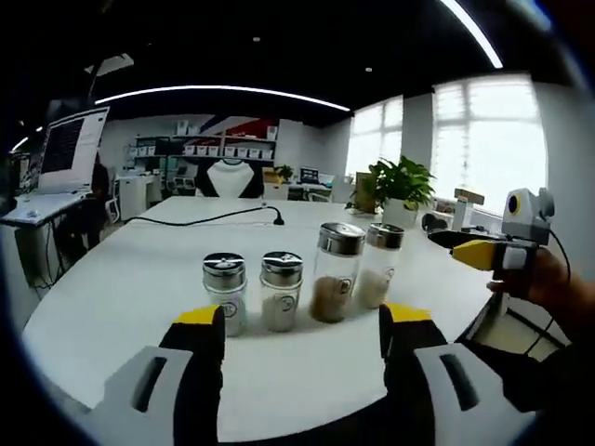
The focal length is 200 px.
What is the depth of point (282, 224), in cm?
64.9
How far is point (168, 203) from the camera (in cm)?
79.3
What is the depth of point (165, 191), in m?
3.153
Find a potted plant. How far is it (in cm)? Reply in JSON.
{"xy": [400, 186], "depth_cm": 87.4}
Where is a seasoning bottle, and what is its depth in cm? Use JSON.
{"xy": [339, 239], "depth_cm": 19.9}
